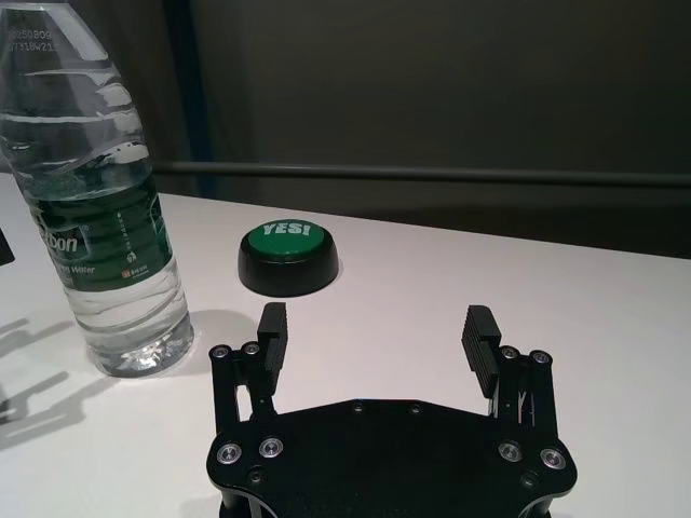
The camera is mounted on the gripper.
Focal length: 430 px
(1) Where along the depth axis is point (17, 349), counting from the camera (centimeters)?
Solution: 30.6 cm
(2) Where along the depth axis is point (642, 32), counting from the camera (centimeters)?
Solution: 70.5 cm
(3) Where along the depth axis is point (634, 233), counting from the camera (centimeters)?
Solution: 86.1 cm
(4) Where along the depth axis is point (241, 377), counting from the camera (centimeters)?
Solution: 14.8 cm
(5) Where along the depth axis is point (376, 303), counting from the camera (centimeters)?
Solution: 35.2 cm
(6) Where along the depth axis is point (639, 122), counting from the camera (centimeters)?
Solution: 77.9 cm
